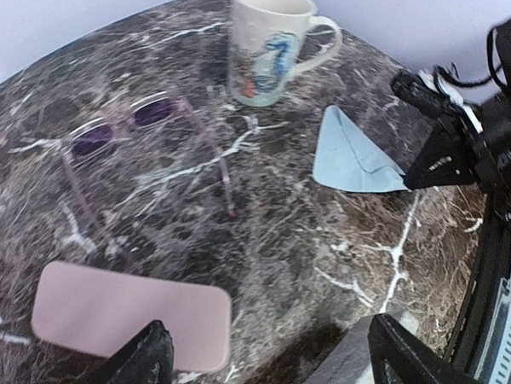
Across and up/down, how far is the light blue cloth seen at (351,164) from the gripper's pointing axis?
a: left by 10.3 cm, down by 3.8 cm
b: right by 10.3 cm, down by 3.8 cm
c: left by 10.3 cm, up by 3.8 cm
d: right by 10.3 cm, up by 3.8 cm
b: right by 10.3 cm, down by 3.8 cm
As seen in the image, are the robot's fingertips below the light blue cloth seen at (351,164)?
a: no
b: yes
b: yes
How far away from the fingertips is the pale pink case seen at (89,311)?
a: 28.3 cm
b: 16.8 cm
b: 16.8 cm
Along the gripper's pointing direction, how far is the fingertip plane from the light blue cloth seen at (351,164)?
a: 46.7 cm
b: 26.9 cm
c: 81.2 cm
b: 26.9 cm
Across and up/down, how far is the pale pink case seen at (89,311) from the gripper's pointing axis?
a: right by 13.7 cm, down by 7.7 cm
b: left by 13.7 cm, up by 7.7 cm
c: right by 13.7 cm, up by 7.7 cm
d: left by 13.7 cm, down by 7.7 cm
d: left by 13.7 cm, down by 7.7 cm
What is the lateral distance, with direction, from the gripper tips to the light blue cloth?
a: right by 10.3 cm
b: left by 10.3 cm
a: right by 10.3 cm
